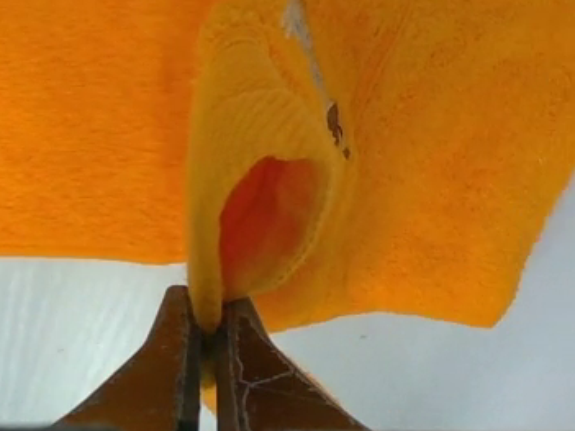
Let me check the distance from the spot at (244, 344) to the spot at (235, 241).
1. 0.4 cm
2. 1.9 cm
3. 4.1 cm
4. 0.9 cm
3. 4.1 cm
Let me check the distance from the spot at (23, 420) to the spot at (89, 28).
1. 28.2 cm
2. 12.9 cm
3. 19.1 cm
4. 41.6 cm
3. 19.1 cm
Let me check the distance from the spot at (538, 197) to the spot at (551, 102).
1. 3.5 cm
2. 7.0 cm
1. 3.5 cm
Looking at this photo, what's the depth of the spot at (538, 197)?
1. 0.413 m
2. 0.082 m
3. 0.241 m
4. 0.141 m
3. 0.241 m
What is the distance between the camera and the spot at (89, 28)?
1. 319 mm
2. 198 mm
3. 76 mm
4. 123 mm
2. 198 mm
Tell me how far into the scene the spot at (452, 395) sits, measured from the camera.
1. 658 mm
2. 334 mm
2. 334 mm
